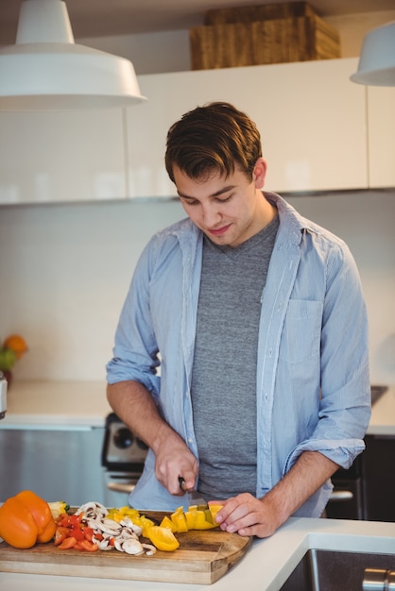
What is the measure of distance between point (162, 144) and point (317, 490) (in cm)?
150

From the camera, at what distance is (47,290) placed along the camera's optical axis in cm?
355

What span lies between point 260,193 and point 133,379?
1.80ft

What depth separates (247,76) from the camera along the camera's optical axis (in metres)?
2.81

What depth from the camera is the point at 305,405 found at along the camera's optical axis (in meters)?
1.87

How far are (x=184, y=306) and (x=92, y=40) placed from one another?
179 centimetres

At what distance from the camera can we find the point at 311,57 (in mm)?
2807

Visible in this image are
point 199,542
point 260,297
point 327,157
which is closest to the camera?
point 199,542

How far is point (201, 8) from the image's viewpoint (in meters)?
2.91

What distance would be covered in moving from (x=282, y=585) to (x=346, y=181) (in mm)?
1640

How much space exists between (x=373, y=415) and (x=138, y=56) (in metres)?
1.67

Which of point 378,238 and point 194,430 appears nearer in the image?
point 194,430

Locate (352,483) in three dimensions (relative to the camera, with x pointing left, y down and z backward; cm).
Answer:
(-49, 60, -267)

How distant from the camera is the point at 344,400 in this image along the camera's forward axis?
1805 millimetres

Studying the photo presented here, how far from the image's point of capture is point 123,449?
2.86 m

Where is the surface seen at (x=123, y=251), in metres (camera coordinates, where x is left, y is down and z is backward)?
(0.30, -0.18, -3.45)

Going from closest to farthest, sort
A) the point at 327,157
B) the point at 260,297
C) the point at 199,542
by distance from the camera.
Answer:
the point at 199,542 < the point at 260,297 < the point at 327,157

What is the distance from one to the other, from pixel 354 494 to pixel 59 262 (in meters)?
1.58

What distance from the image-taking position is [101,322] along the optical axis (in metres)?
3.50

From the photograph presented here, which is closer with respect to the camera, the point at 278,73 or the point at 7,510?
the point at 7,510

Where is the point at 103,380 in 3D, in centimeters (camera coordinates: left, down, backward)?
(39, 36, -350)

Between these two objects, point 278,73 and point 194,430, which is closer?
point 194,430

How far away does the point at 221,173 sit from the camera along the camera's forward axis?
1794mm
